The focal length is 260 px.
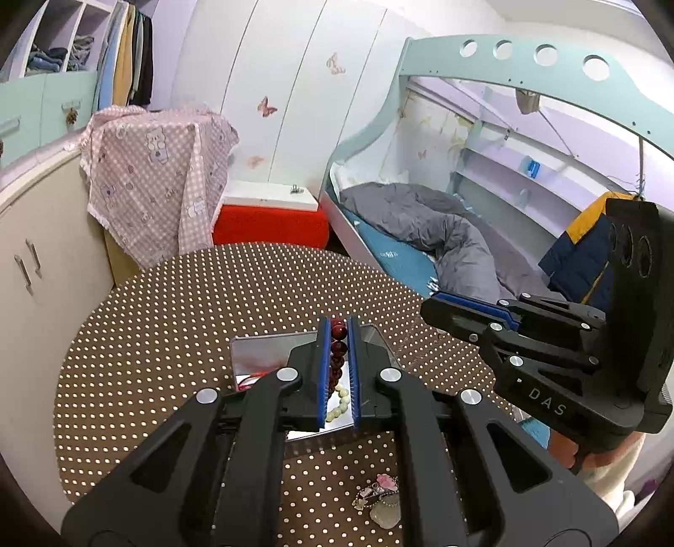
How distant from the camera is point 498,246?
122.0cm

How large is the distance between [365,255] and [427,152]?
3.894 ft

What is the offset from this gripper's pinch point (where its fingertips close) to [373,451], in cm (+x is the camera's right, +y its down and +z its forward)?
(3.4, 14.6, 6.6)

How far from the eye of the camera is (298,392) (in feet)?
0.240

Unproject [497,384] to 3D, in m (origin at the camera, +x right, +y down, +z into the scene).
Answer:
(0.071, 0.056, 0.091)

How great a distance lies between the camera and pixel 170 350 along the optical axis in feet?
0.721

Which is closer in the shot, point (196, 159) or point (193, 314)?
point (193, 314)

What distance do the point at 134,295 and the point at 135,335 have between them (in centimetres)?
6.5

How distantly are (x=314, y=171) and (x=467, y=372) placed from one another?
1.591 meters

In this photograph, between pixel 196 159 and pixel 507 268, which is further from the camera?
pixel 507 268

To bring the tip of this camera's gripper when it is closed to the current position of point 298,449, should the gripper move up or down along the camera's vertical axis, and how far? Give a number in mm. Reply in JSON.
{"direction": "down", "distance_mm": 108}

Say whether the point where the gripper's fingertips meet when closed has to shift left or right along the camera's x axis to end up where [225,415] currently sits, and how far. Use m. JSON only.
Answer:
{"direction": "left", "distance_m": 0.033}

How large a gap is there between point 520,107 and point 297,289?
1.148 m

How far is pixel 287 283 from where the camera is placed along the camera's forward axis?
14.47 inches

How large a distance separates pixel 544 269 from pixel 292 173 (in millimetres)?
1651

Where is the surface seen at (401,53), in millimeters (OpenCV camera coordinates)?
(426, -1397, 1301)

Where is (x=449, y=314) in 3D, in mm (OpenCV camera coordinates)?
(63, 30, 138)

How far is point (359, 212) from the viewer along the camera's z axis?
1389 mm

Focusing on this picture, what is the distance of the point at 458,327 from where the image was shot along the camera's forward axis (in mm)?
128

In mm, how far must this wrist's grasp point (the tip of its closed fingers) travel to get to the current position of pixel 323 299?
232

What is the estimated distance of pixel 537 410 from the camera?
68 millimetres

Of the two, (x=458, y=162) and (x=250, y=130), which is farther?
(x=458, y=162)

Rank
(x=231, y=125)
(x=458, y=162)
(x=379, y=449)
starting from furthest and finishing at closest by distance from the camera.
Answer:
1. (x=458, y=162)
2. (x=231, y=125)
3. (x=379, y=449)

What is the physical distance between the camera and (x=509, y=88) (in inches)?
56.15

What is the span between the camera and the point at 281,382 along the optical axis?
0.073m

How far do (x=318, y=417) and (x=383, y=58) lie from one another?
1.870m

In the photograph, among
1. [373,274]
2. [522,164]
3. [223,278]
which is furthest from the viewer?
[522,164]
